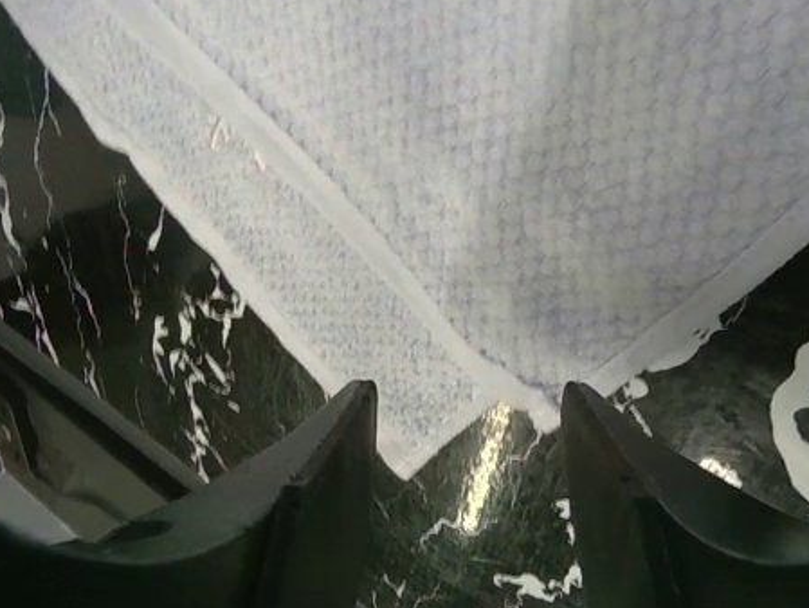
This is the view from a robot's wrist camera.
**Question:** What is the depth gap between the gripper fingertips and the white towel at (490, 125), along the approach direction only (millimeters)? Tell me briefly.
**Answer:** Close to 44 mm.

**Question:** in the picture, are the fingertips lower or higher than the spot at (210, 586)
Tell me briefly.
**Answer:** The fingertips are higher in the picture.

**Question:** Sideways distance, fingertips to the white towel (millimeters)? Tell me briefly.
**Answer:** About 5 mm right, I think.

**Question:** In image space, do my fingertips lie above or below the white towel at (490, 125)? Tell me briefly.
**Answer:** The fingertips appear below the white towel at (490, 125) in the shot.

